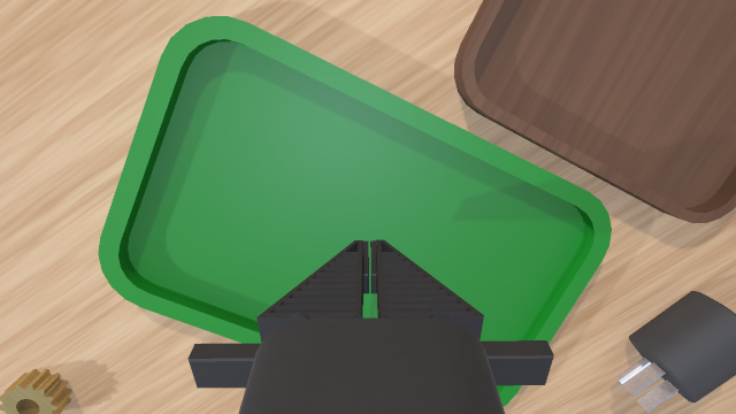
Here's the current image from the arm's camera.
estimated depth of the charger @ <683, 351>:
17.8 cm
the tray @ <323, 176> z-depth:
17.1 cm
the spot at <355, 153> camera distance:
16.9 cm
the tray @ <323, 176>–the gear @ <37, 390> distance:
15.4 cm
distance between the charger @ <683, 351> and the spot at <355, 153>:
16.3 cm
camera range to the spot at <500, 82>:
16.6 cm
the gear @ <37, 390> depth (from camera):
18.0 cm
